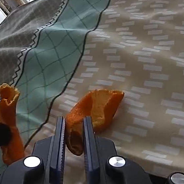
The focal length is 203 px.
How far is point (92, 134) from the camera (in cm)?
10.0
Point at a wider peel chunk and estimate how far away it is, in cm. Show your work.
Pixel: (97, 109)
Edges: (77, 102), (105, 130)
Apparent span = √((105 − 77)² + (130 − 102)²) = 40 px
Actual span ≈ 2.9 cm
Depth = focal length × actual span / apparent span = 203 × 2.9 / 40 = 14.7 cm
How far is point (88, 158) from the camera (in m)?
0.083
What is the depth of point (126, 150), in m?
0.121
